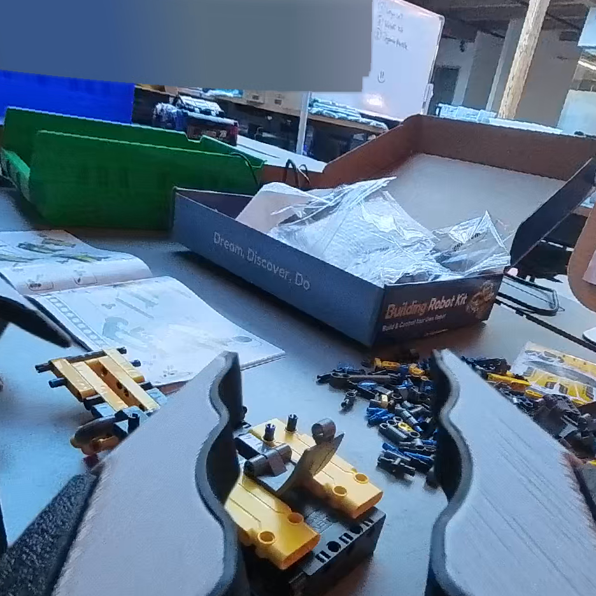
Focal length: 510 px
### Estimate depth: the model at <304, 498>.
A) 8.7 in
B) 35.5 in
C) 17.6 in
A

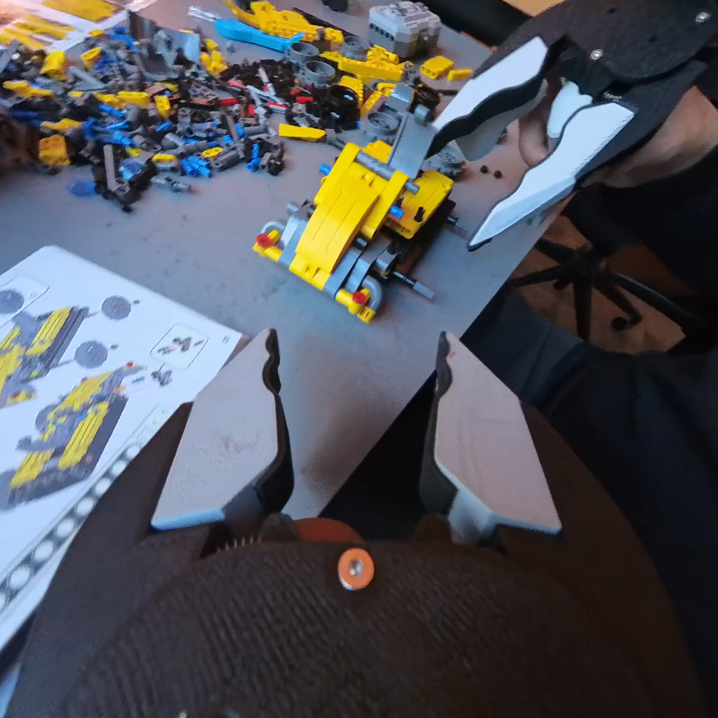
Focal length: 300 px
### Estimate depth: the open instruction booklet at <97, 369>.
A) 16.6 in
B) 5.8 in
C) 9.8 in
B

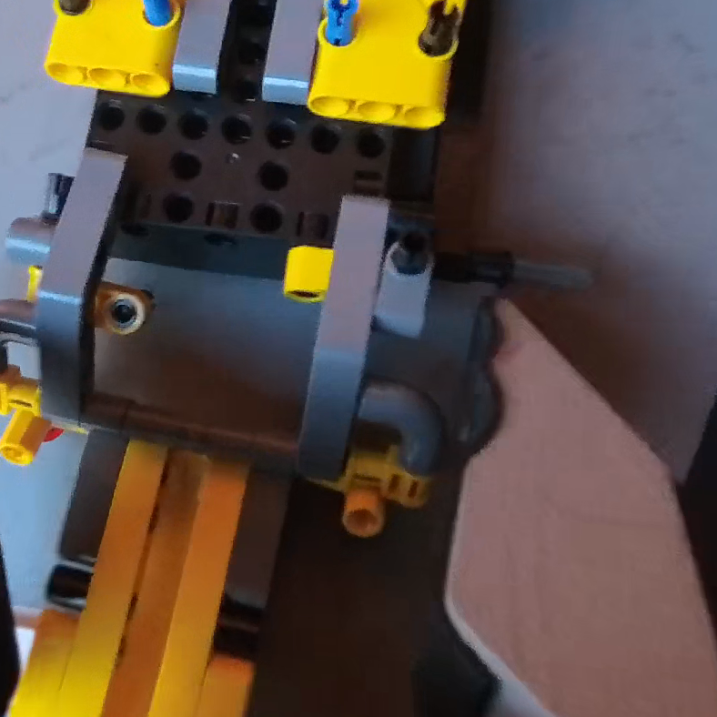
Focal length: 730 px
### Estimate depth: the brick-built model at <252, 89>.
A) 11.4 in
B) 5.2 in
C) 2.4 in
B

